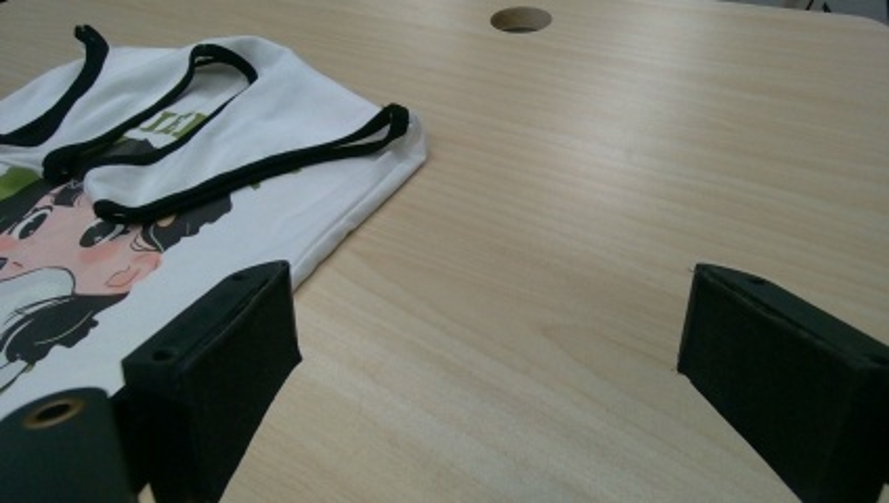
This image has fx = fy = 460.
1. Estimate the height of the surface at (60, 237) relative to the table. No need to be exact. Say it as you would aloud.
zero inches
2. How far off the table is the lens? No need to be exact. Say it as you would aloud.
seven inches
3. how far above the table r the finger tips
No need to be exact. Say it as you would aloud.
three inches
